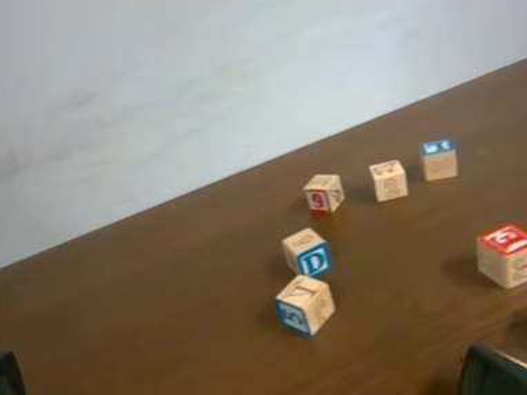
Laterally, the red-and-white block at (509, 246) lies away from the gripper tips by 0.187 meters right.
The red-and-white block at (509, 246) appears at a camera distance of 0.312 meters.
